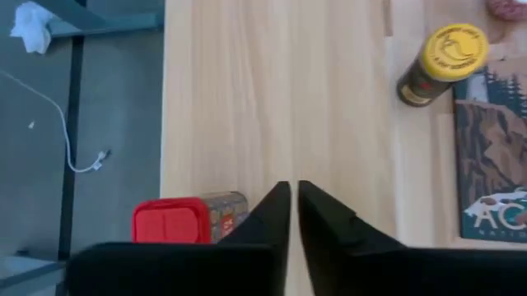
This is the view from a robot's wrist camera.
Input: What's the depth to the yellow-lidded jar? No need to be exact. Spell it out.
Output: Twenty-three centimetres
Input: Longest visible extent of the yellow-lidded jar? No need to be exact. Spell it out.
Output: Eleven centimetres
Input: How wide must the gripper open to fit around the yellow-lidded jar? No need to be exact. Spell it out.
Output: Four centimetres
